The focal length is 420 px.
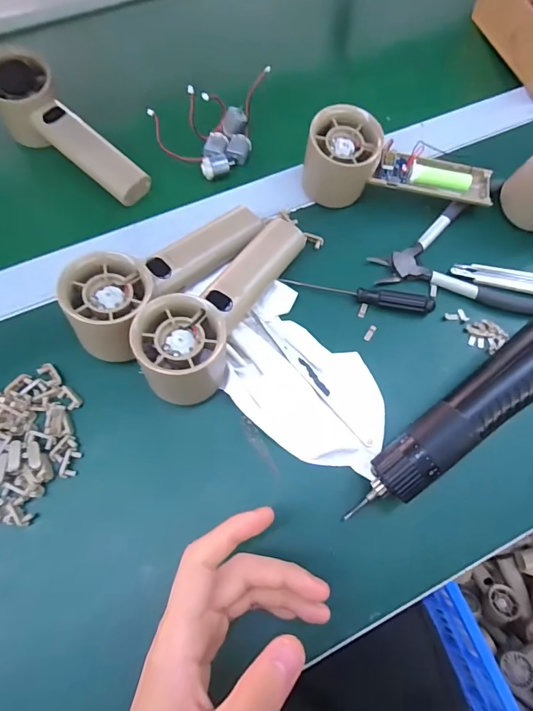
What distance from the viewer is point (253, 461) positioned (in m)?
0.295

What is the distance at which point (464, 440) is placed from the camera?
25.6cm

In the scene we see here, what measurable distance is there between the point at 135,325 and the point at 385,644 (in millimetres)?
343

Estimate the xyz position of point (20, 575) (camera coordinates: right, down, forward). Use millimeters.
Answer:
(-153, 138, 270)

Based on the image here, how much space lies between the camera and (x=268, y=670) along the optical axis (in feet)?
0.628

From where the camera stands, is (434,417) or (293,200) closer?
(434,417)

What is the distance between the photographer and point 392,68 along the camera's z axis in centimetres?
49.6

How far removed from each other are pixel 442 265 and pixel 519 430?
141 mm

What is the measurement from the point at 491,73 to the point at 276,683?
23.07 inches

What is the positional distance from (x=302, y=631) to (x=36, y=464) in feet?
0.655

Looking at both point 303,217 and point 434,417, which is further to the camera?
point 303,217

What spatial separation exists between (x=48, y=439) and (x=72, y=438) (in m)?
0.015

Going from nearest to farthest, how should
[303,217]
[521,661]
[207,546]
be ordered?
[207,546]
[303,217]
[521,661]

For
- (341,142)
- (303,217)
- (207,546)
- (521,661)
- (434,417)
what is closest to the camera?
(207,546)

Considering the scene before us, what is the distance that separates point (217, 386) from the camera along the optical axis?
30.0 centimetres

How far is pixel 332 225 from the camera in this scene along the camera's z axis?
36.0 cm

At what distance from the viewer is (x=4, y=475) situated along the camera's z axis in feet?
0.915

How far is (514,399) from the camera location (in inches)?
10.00

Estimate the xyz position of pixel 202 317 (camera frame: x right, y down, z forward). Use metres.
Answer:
(-0.041, -0.025, 0.277)

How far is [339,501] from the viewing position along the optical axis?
0.284 meters

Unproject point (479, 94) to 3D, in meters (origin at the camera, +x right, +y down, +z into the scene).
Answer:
(0.224, -0.274, 0.430)

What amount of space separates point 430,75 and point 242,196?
0.975 feet
